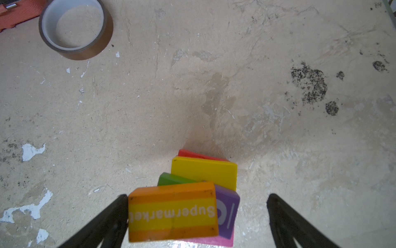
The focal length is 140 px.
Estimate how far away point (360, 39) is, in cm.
20.7
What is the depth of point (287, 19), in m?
0.210
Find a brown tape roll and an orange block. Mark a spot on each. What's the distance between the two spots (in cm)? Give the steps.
Brown tape roll: pixel (74, 28), depth ≈ 20.5 cm
Orange block: pixel (171, 212), depth ≈ 8.2 cm
Offset across the image ≈ 24.4 cm
Depth offset = 20.5 − 8.2 = 12.3 cm
Total distance = √(offset across the image² + depth offset²) = √(24.4² + 12.3²) = 27.3 cm
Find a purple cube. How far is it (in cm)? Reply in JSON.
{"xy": [227, 212], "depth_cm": 10.2}
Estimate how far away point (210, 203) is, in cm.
8.3
